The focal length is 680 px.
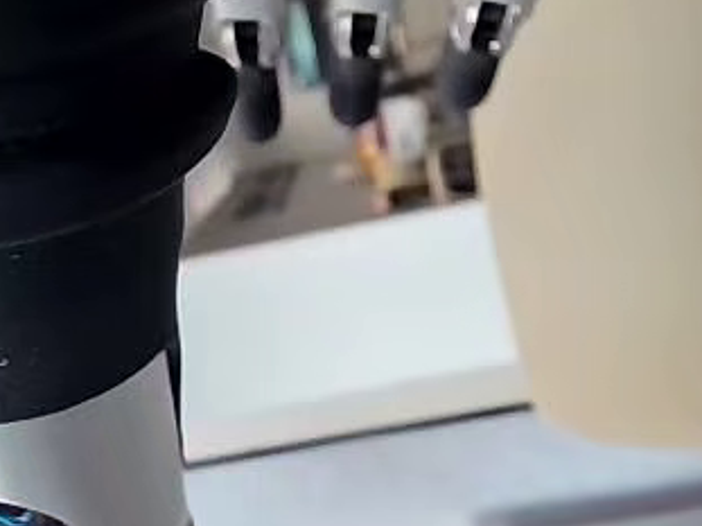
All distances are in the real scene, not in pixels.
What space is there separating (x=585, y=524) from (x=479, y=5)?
0.63m

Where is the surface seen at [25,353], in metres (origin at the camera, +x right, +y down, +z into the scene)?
(-0.029, 0.008, 0.062)

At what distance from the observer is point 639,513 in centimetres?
65.5

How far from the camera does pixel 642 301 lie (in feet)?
1.64

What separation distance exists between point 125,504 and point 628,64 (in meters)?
0.47

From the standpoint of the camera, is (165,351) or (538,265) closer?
(165,351)

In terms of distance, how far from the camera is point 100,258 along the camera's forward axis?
61 millimetres

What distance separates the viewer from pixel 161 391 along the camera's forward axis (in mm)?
76

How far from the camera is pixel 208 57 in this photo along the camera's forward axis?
0.217 feet

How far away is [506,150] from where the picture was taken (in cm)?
52.8

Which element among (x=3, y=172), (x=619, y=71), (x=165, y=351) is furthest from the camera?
(x=619, y=71)

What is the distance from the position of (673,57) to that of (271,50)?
37.1cm

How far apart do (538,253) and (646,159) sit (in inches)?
4.32

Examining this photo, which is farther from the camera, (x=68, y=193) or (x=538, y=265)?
(x=538, y=265)

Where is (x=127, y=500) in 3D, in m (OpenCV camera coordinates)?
(-0.025, 0.026, 0.076)

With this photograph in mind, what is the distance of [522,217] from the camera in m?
0.54

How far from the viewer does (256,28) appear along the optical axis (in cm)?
17.2

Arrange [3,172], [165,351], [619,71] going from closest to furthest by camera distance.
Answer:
1. [3,172]
2. [165,351]
3. [619,71]

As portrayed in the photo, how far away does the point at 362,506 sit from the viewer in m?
0.75

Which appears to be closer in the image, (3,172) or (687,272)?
(3,172)

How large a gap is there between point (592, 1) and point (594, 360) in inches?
10.44

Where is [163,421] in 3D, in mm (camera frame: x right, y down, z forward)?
(-21, 18, 78)
